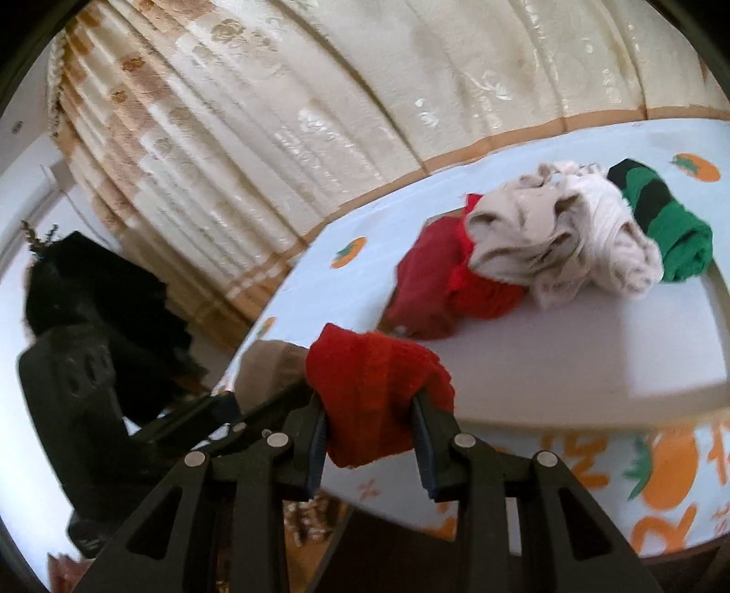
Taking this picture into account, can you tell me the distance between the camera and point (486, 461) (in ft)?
0.22

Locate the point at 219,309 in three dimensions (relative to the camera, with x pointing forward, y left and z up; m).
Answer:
(1.416, 0.835, 0.032)

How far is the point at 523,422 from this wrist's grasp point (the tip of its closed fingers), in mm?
108

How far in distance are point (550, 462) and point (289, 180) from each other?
776 mm

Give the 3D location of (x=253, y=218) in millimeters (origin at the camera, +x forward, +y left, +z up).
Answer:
(764, 348, 290)

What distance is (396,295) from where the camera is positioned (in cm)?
26.4

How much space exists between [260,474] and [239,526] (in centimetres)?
1.8

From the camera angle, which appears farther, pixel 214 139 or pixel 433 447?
pixel 214 139

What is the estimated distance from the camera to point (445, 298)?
0.734 feet

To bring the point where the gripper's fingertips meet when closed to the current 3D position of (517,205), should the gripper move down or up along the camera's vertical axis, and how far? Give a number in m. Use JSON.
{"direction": "up", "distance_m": 0.102}

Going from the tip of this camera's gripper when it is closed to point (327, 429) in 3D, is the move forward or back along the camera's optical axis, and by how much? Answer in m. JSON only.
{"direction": "back", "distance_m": 0.031}

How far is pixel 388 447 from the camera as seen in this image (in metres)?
0.10

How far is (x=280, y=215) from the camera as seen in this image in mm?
775

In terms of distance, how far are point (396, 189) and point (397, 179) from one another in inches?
1.09

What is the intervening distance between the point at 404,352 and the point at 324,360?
3.0 centimetres

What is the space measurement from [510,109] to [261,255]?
84.7 cm

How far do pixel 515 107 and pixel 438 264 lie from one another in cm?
39.3

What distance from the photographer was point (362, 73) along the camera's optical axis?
0.38 meters

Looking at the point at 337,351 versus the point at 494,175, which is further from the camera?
the point at 494,175

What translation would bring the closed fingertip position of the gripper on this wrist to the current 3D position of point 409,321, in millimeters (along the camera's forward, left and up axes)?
(104, -33, 31)

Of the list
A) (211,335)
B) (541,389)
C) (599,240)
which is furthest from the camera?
(211,335)

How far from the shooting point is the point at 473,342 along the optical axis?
0.22 m

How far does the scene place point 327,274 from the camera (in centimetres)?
51.8

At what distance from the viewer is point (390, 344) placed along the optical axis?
4.17 inches

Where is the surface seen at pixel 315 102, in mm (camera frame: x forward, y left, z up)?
(459, 112, 444)

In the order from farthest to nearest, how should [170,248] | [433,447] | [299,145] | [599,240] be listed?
[170,248] → [299,145] → [599,240] → [433,447]

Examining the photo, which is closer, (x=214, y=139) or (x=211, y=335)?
(x=214, y=139)
